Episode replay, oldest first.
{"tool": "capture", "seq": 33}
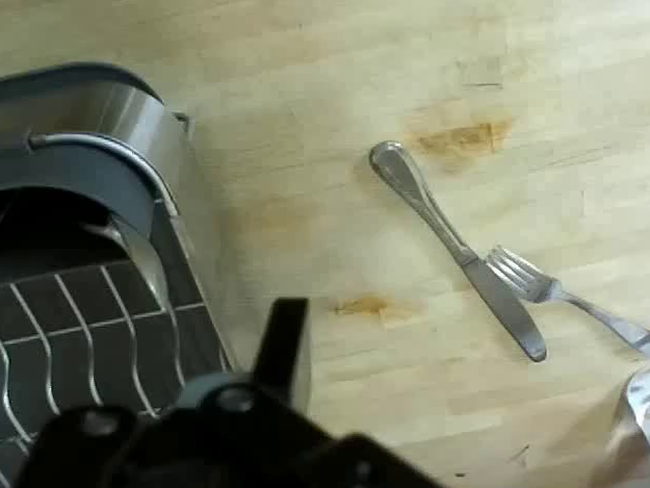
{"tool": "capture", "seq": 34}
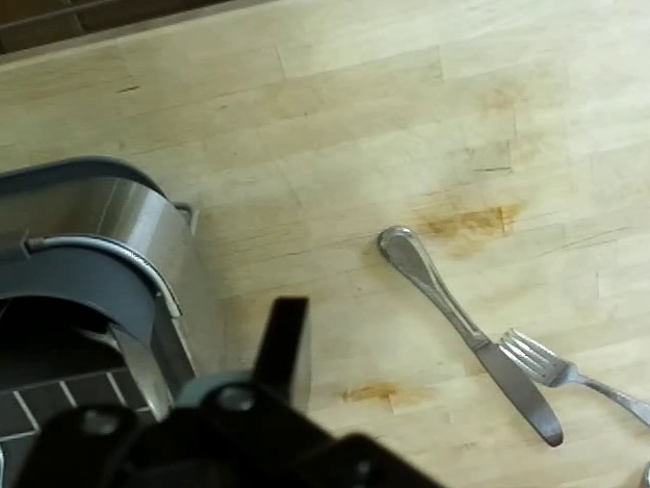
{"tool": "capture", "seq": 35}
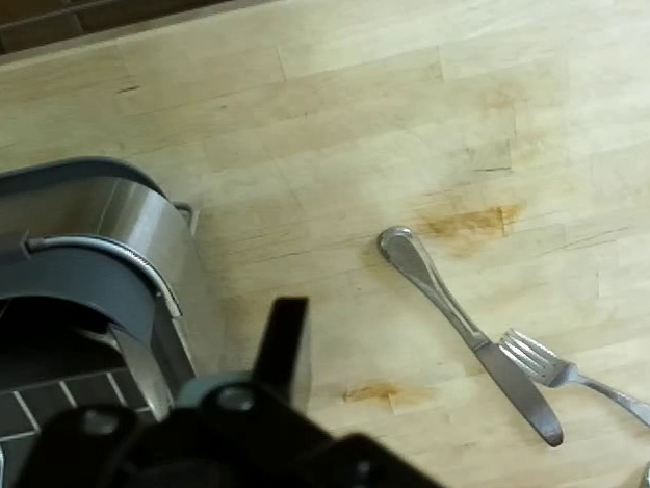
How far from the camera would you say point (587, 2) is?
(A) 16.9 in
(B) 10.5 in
A
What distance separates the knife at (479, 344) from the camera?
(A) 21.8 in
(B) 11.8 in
A
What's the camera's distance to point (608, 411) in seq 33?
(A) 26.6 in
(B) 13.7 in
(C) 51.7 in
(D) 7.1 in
A
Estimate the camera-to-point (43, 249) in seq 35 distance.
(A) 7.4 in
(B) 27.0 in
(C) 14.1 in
C
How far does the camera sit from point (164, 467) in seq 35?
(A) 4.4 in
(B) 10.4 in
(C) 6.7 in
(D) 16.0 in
A
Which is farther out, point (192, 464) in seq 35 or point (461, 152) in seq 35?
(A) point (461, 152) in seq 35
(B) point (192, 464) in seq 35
A
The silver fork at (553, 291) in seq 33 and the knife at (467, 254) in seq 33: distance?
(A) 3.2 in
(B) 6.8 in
A
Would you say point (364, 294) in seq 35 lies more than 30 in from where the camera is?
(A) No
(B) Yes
A
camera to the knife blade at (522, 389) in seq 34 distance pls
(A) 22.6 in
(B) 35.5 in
A
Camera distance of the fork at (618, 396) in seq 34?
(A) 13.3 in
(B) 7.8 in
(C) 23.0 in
C
